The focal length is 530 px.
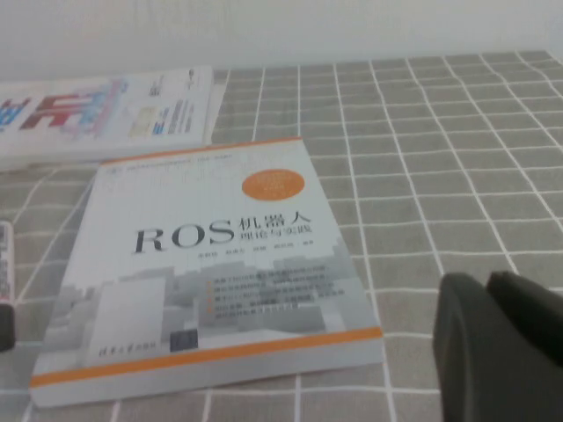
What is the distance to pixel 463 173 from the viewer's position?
464 mm

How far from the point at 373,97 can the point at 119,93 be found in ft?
0.987

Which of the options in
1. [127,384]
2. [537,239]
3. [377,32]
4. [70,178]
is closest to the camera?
[127,384]

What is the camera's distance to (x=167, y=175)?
45.1 cm

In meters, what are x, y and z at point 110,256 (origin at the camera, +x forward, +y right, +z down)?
(0.363, -0.112, 0.027)

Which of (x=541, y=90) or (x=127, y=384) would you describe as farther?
(x=541, y=90)

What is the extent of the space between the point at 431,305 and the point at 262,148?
0.217 metres

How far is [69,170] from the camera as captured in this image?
51.6 centimetres

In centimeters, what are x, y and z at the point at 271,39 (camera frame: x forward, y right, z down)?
(71.2, -0.4, -23.8)

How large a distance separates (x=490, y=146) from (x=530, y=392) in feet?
1.523

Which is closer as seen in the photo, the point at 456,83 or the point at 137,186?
the point at 137,186

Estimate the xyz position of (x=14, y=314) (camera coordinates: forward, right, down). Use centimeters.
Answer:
(35.0, -17.0, 6.4)

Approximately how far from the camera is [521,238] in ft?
1.253

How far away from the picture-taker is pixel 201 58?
72.3 cm

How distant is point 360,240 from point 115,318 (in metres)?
0.181

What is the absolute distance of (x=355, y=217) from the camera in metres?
0.419

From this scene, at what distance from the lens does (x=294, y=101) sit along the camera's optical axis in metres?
0.623

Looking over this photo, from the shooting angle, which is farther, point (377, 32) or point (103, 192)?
point (377, 32)

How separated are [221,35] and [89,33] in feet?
0.565

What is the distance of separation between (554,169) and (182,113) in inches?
14.45

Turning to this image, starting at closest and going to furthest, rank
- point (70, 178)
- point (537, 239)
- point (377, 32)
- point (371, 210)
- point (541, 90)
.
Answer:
point (537, 239) < point (371, 210) < point (70, 178) < point (541, 90) < point (377, 32)

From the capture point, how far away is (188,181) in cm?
44.0

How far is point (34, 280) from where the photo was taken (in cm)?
37.9
